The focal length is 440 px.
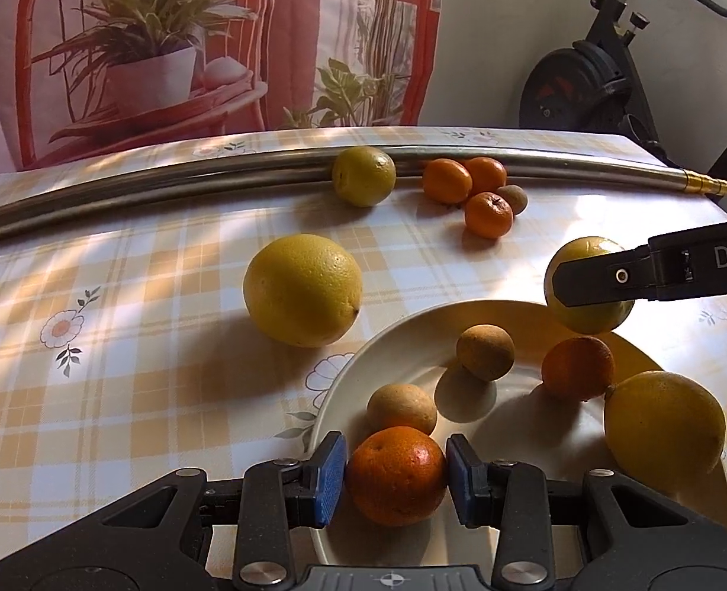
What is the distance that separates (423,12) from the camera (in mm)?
867

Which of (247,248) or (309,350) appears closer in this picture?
(309,350)

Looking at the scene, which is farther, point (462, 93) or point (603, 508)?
point (462, 93)

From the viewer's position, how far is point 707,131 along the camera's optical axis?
93.1cm

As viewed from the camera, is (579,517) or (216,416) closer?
(579,517)

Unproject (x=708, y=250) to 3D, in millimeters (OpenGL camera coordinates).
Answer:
(94, 15, -95)

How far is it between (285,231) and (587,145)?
45.2cm

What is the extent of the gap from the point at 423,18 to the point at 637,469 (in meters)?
1.02

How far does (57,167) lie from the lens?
1.307 ft

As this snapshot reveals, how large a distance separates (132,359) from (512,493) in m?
0.20

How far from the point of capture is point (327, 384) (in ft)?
0.70

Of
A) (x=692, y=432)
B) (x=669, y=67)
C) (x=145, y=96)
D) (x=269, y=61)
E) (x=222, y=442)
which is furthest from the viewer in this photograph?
(x=669, y=67)

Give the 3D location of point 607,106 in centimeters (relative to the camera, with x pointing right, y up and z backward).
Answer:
(66.7, 54.8, -102.4)

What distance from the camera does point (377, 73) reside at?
0.89 metres

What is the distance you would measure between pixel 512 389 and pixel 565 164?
0.29m

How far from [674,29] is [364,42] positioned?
3.310ft

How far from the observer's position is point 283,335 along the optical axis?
206 mm

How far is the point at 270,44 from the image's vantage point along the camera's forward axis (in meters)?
0.67

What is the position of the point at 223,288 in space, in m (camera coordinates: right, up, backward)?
(-0.085, 0.006, -0.259)

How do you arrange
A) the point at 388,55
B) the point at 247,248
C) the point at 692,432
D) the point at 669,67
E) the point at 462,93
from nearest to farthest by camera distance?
1. the point at 692,432
2. the point at 247,248
3. the point at 388,55
4. the point at 669,67
5. the point at 462,93

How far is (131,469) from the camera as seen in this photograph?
0.553 feet

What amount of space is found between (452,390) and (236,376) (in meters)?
0.11

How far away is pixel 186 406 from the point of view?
0.20 m
